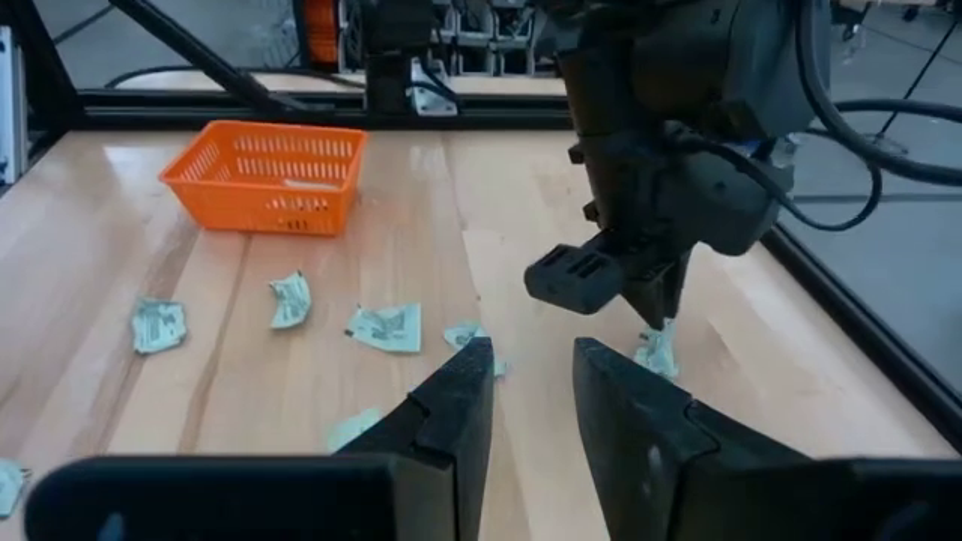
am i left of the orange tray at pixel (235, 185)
No.

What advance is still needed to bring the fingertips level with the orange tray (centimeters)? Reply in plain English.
Projected onto the approach axis, the distance from the fingertips to the orange tray comes to 29.7 cm.

